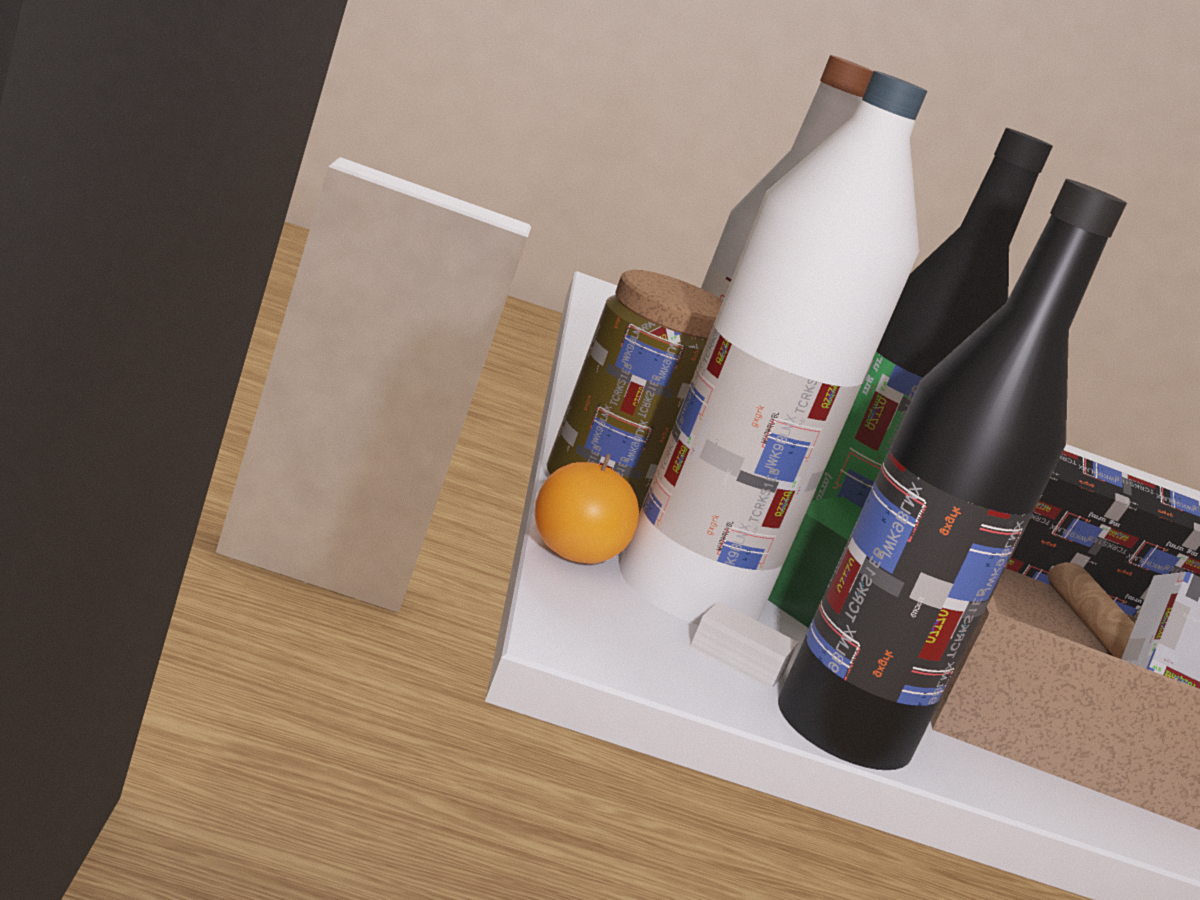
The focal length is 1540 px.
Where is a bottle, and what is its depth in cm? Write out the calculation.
Position in the image: (948, 508)
Edges: (837, 757), (1094, 188)
Apparent size = sqrt((1094 - 837)^2 + (757 - 188)^2) = 624 px
Physical size: about 30.3 cm
Distance = focal length * physical size / apparent size = 1540 * 30.3 / 624 = 74.8 cm
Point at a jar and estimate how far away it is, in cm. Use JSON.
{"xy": [635, 376], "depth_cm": 93.0}
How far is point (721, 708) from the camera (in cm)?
78.1
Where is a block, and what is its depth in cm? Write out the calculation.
Position in the image: (744, 644)
Edges: (701, 622), (786, 666)
Apparent size = sqrt((786 - 701)^2 + (666 - 622)^2) = 96 px
Physical size: about 5.1 cm
Distance = focal length * physical size / apparent size = 1540 * 5.1 / 96 = 81.8 cm
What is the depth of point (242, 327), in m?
1.48
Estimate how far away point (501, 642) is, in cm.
79.0
